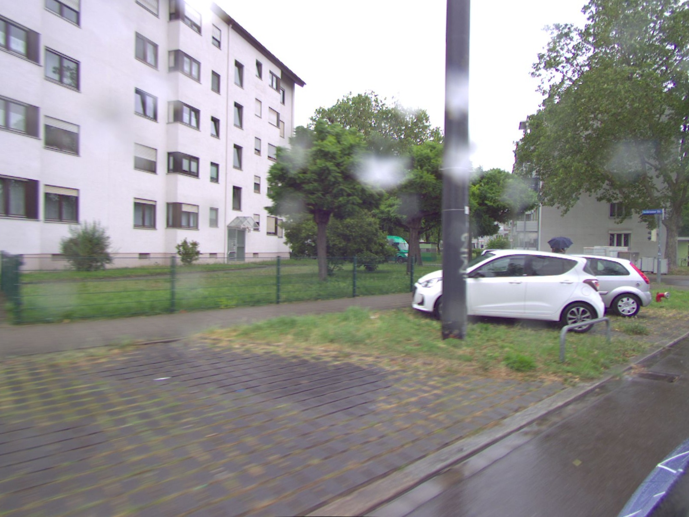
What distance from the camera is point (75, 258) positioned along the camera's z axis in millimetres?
16132

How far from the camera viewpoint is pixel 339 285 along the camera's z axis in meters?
12.5

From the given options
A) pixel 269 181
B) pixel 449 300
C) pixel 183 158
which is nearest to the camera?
pixel 449 300

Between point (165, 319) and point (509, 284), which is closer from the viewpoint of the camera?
point (165, 319)

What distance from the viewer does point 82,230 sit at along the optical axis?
16.8 metres

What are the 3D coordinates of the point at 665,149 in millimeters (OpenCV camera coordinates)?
(23802, -7780, 32614)

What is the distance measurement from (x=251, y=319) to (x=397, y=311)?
3444 millimetres

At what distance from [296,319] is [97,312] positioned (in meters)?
3.75

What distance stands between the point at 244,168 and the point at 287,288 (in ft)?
64.3

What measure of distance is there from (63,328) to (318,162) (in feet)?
23.2

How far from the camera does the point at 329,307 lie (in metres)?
9.44

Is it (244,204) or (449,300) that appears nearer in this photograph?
(449,300)

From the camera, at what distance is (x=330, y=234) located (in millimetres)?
16341

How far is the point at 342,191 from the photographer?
1179 centimetres

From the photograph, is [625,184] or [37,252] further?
[625,184]

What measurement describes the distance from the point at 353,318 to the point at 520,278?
3535mm

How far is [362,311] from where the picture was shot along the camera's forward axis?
8.14 metres

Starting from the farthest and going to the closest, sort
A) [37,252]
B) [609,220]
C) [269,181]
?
[609,220], [37,252], [269,181]

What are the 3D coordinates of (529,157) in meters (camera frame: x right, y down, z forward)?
(16.82, -8.81, 39.55)

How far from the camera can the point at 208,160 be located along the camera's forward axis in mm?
25881

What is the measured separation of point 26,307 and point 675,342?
11584mm

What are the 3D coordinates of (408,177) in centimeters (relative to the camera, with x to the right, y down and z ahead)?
(211, -261, 1433)

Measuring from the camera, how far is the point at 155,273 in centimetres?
1808
